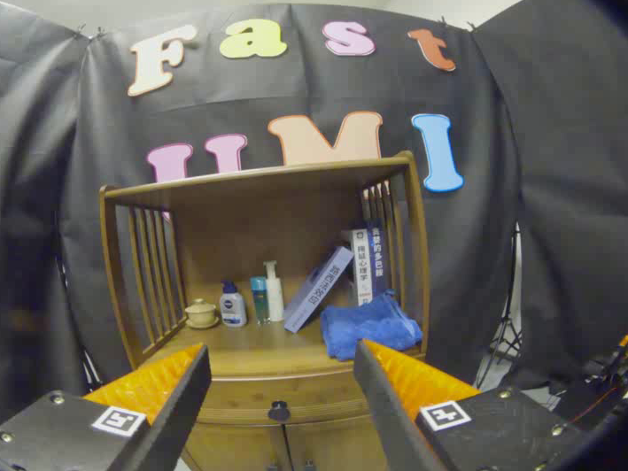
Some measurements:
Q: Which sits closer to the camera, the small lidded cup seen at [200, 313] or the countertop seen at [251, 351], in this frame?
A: the countertop
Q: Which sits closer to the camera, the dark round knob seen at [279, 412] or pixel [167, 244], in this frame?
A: the dark round knob seen at [279, 412]
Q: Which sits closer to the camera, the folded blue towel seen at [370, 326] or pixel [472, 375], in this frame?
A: the folded blue towel seen at [370, 326]
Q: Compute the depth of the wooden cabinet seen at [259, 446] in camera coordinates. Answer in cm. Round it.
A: 42 cm
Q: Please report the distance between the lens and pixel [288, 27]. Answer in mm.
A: 766 mm
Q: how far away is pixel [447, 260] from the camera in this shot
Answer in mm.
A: 911 mm
